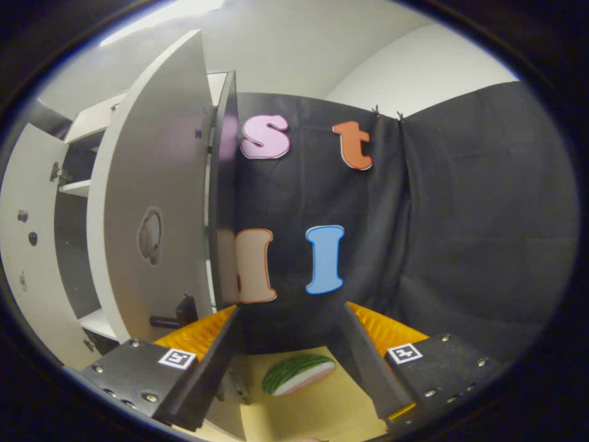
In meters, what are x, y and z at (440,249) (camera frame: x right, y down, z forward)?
(0.672, 0.142, 0.713)

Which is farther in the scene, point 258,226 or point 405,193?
point 405,193

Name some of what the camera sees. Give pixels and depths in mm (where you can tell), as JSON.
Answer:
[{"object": "watermelon slice", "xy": [299, 374], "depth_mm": 498}, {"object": "wooden table", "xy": [317, 415]}]

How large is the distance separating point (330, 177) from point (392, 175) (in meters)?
0.359

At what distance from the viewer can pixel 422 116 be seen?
798mm

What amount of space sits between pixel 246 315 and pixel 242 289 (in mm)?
145

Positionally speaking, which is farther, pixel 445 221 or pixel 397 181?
pixel 397 181

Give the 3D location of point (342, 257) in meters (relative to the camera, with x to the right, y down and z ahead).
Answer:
(0.208, 0.179, 0.824)

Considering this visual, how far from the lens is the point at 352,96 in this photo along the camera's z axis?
154.3 cm

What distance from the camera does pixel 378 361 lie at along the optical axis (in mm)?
66

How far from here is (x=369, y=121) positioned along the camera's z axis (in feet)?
2.944

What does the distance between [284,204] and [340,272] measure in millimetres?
414

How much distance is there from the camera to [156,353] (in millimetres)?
56

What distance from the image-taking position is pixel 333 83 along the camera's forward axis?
1.807 meters

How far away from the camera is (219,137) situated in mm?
329

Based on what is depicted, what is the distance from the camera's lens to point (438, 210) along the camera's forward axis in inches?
29.21

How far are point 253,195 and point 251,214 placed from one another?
82 mm
